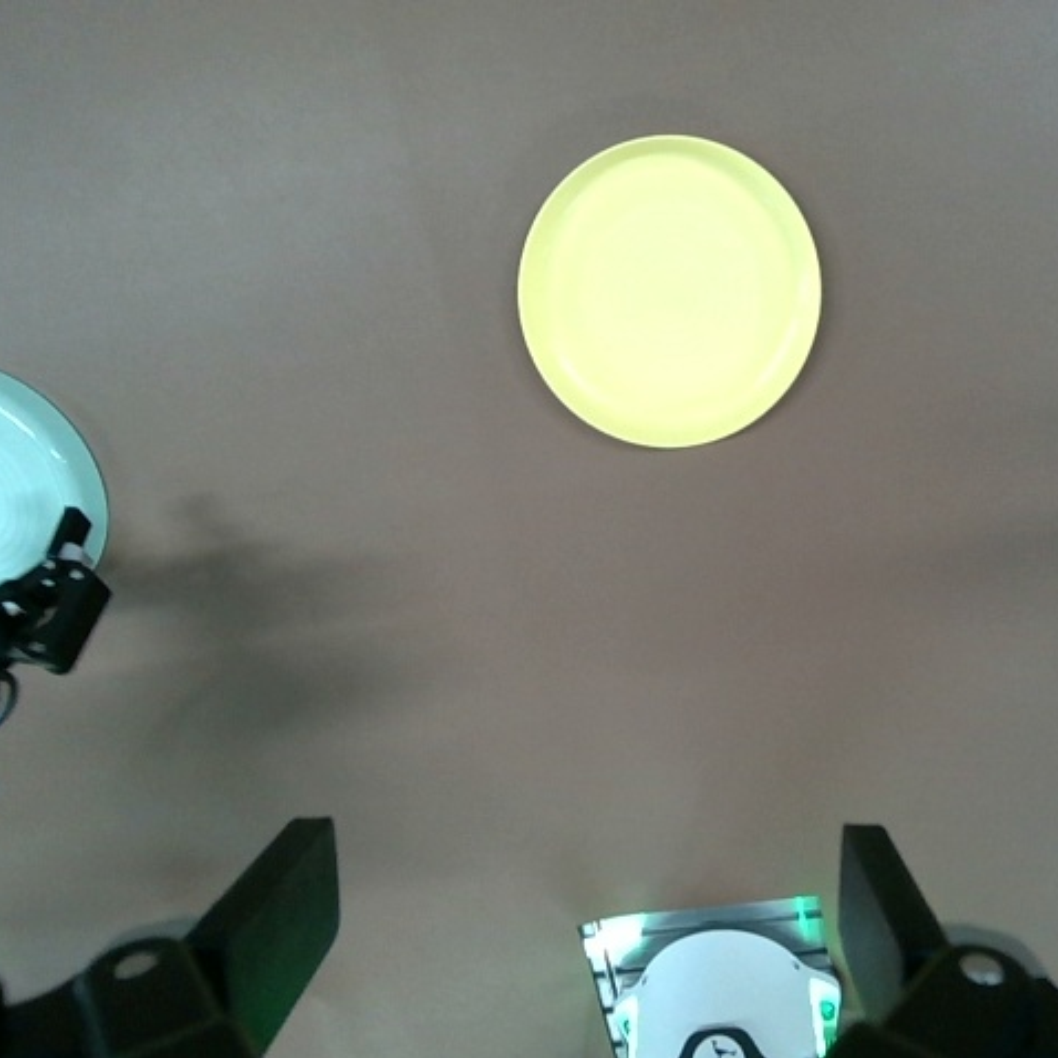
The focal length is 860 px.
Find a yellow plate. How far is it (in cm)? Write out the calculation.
Pixel: (671, 291)
Opposite edges: (560, 401), (778, 183)
Size in pixels = √((778 - 560)² + (401 - 183)²) = 308 px
Actual size ≈ 18.6 cm
Depth = focal length × actual size / size in pixels = 860 × 18.6 / 308 = 51.9 cm
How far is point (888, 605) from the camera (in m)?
0.60
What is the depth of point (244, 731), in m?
0.65
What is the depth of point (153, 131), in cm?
52.0
